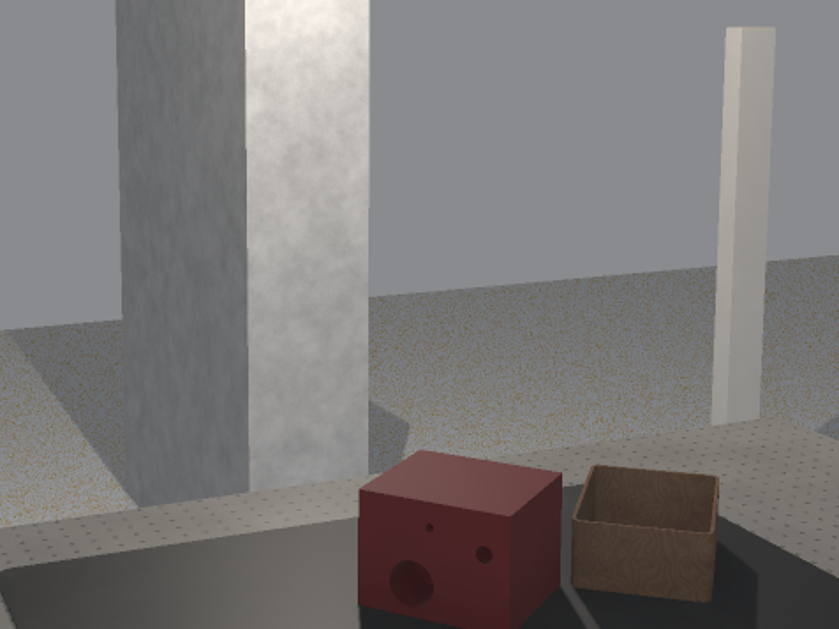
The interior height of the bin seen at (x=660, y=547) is 3.5 centimetres.
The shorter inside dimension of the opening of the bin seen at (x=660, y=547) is 7.0 centimetres.
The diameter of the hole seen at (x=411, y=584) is 2.5 centimetres.
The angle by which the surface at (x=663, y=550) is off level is 90 deg.
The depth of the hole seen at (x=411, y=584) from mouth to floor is 3.0 centimetres.
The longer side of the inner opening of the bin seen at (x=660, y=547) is 9.4 centimetres.
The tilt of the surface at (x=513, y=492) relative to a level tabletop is 0 deg.
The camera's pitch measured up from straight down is 78 deg.
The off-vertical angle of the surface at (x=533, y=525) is 0 deg.
